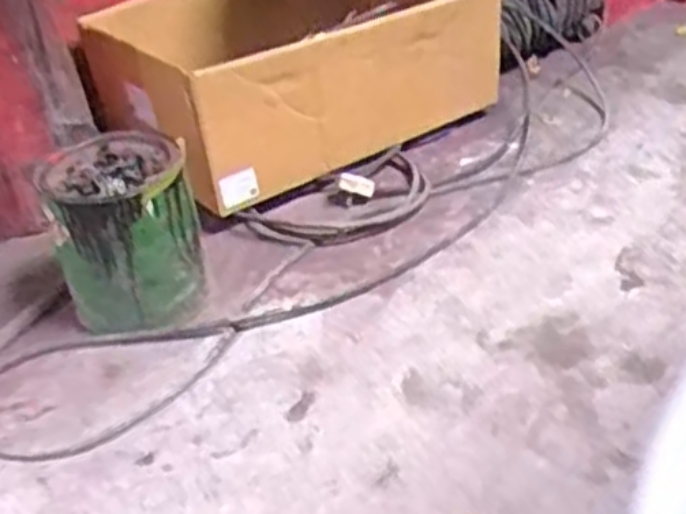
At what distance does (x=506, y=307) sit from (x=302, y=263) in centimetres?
26.5

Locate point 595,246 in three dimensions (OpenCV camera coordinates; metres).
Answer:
(0.319, -0.014, 1.168)

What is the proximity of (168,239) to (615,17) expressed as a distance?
3.260 feet

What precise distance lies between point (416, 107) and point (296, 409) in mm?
521

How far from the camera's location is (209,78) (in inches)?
44.03

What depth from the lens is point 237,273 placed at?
1.18 m

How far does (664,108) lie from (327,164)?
0.55m

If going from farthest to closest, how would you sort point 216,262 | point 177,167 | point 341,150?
point 341,150
point 216,262
point 177,167

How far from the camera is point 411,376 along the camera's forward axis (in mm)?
1037

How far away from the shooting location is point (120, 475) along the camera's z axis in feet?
3.09

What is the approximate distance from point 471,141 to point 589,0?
1.328ft

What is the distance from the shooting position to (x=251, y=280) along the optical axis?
1.18m

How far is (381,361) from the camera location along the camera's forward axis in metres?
1.05

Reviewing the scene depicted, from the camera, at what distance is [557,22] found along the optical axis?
1.57 metres

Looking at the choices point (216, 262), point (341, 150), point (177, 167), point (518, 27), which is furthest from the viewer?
point (518, 27)

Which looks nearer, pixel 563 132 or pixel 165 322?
pixel 165 322

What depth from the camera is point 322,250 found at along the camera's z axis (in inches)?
48.21

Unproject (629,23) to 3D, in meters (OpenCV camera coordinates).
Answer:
(0.514, -0.419, 1.650)

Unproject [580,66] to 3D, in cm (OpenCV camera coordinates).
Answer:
(39.9, -32.2, 155.3)

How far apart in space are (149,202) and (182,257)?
0.09 m

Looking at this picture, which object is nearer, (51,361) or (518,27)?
(51,361)

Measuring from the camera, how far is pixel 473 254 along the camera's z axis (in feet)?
3.89

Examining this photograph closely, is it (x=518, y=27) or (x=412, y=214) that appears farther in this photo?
(x=518, y=27)
